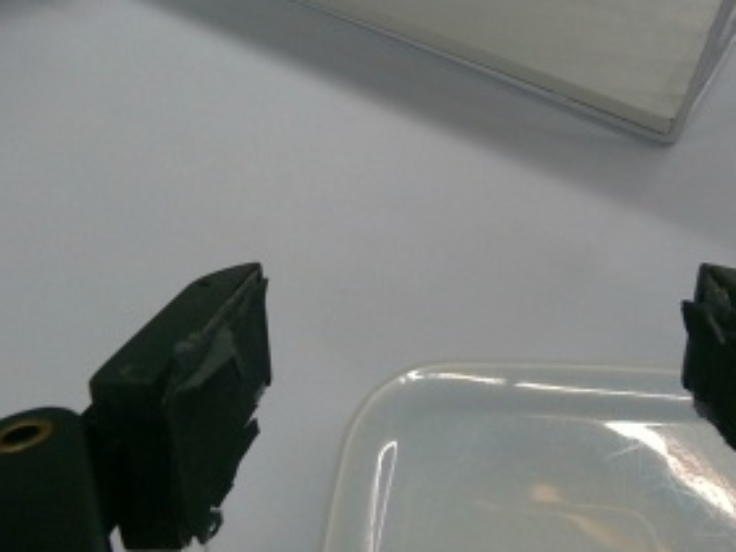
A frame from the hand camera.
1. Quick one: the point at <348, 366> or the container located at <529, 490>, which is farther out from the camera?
the point at <348, 366>
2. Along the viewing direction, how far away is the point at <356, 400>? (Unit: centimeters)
22.4 centimeters
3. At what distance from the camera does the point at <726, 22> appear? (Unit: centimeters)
21.1 centimeters
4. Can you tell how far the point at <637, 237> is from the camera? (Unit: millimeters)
239 millimeters
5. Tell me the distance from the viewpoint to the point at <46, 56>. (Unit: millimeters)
368 millimeters
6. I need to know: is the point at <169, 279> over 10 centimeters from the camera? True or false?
true
